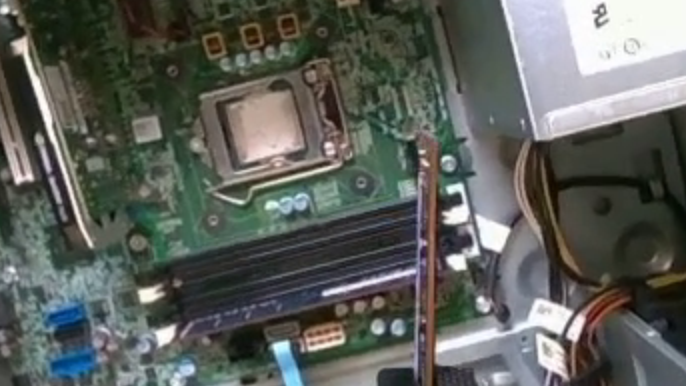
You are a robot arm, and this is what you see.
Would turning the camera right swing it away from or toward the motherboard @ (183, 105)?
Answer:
away from
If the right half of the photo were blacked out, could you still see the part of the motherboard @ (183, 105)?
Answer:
yes
